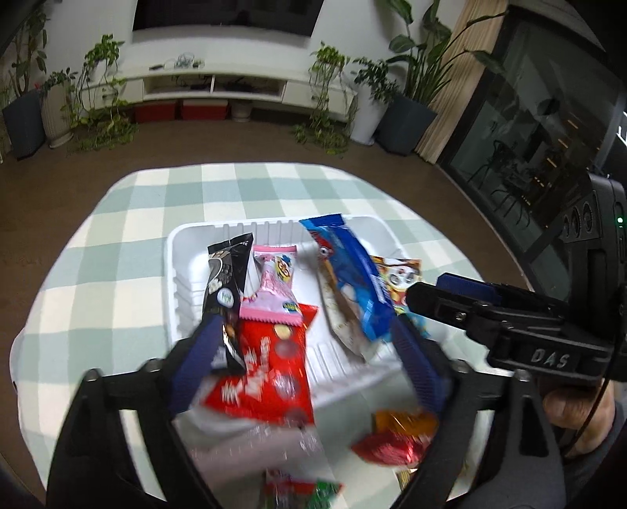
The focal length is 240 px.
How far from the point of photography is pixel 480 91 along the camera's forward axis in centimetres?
147.2

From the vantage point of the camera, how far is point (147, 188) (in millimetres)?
278

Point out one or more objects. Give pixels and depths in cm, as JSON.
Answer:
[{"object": "checked tablecloth", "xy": [129, 219], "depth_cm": 23.8}]

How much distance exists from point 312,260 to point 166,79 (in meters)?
1.84

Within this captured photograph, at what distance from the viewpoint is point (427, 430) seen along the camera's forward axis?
0.15 metres

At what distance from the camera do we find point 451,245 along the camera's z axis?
0.40 m

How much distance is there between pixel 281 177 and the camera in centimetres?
37.1

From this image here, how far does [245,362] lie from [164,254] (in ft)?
0.50

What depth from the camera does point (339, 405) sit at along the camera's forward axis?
178 millimetres

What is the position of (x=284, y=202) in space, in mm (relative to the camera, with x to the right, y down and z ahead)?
(-30, -68, 332)

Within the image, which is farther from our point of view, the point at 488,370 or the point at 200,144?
the point at 200,144

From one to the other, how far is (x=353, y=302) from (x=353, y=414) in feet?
0.34

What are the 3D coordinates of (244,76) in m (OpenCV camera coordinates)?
(-0.445, -1.254, 1.372)

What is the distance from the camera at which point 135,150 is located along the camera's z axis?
1.05 metres

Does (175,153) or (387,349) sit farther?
(175,153)

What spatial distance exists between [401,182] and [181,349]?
1763 millimetres

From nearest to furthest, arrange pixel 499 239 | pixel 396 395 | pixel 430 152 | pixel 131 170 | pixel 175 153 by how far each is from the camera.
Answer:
pixel 396 395 → pixel 131 170 → pixel 175 153 → pixel 499 239 → pixel 430 152

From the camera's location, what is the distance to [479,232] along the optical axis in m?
1.54
